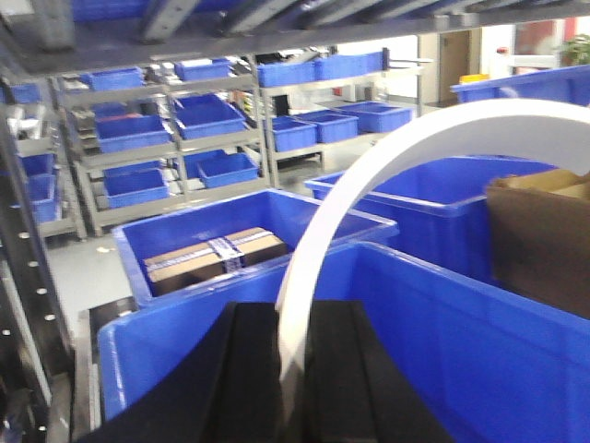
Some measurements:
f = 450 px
Input: Which has more distance from the camera: point x=526, y=373 or point x=564, y=133? Answer in a sentence.
Output: Of point x=564, y=133 and point x=526, y=373, the one with the larger depth is point x=526, y=373.
Input: Tell me how far into the scene point x=365, y=24 sits, measured from the camera. I need it in mm. Answer in a sentence.
Output: From the viewpoint of this photo, point x=365, y=24 is 982 mm away.
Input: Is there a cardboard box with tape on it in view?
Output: Yes, there is one.
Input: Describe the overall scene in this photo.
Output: The photo shows an indoor storage area with metal shelving holding many plastic containers. Larger open containers stand nearer the camera, and brown cardboard can be seen in some of them. A pale curved shape and a dark object at the bottom take up part of the foreground.
Input: the depth at point x=270, y=51 (mm)? Tell me briefly.
Output: The picture puts point x=270, y=51 at a depth of 883 mm.
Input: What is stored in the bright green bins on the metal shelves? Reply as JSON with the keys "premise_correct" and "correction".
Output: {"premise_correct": false, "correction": "The bins on the metal shelves are blue, not green."}
Input: Which is at a greater distance from the camera, point x=382, y=351 or the box at x=217, y=257? Answer in a sentence.
Output: When point x=382, y=351 and the box at x=217, y=257 are compared by camera distance, the farther is the box at x=217, y=257.
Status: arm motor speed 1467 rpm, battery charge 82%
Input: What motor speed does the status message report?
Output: The reported arm motor speed is 1467 rpm.
